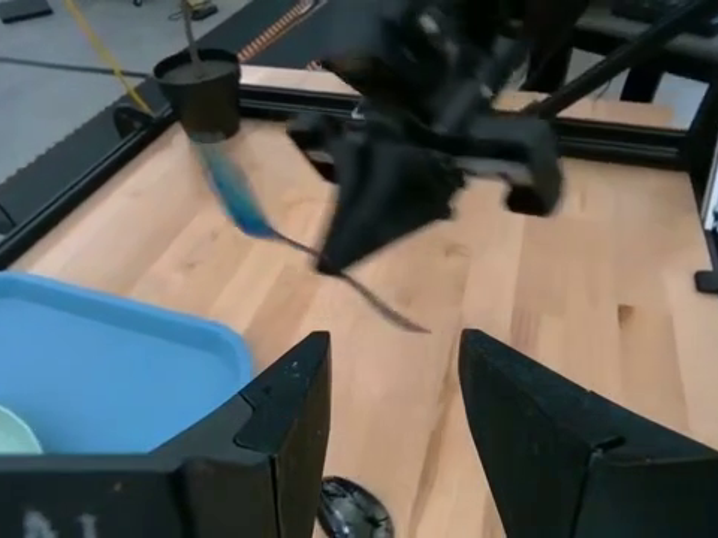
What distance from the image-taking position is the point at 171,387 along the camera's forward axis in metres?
0.41

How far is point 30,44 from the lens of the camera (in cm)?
341.5

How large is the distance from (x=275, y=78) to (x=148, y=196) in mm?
335

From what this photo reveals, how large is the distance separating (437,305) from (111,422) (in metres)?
0.30

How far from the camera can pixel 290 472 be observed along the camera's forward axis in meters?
0.07

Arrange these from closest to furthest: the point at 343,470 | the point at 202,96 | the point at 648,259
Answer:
the point at 343,470 < the point at 648,259 < the point at 202,96

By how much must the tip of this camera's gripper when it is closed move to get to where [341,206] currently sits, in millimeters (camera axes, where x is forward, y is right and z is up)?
(161, -18, 55)

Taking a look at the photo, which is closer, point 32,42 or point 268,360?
point 268,360

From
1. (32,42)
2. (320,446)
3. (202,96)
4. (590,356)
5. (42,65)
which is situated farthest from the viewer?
(32,42)

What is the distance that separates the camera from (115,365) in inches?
16.98

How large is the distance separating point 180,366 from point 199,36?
3.29 meters

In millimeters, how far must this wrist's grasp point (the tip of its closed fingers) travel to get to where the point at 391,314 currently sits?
351

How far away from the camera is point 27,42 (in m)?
3.42

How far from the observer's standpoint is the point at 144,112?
70.7 centimetres

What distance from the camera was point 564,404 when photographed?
0.232 ft

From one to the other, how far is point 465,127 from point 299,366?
0.18 meters

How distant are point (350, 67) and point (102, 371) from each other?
13.71 inches

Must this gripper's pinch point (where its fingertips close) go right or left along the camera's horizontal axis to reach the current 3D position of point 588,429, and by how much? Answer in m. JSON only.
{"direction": "right", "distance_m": 0.022}

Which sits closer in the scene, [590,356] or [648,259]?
[590,356]

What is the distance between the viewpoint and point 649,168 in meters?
0.61

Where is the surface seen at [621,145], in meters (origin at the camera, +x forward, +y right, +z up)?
(0.617, 0.331, 0.156)

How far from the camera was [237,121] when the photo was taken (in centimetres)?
71.1

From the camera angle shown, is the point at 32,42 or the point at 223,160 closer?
the point at 223,160

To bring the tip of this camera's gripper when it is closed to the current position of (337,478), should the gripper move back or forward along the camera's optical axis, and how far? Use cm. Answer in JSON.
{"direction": "forward", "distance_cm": 22.0}

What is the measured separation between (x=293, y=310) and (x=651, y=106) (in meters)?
0.60

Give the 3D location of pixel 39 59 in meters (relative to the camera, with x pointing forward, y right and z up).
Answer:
(3.203, -2.153, 1.415)

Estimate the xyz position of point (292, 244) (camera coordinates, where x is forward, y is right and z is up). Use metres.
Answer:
(0.528, -0.073, 0.027)
